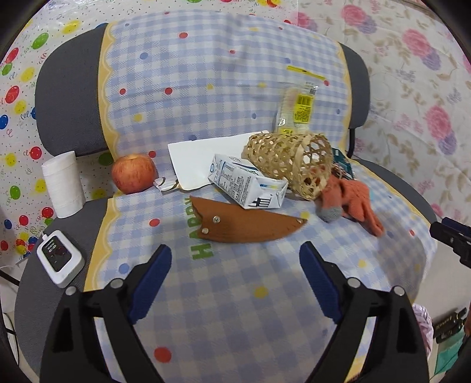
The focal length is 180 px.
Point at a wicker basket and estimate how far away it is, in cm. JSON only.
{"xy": [301, 158], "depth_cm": 21.4}
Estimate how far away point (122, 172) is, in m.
0.253
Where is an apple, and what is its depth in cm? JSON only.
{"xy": [134, 173], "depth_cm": 26.2}
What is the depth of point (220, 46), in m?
0.240
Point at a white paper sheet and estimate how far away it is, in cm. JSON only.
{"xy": [192, 157], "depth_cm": 28.8}
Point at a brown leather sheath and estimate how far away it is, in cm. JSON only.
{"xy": [224, 222], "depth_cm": 20.2}
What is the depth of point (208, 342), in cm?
11.3
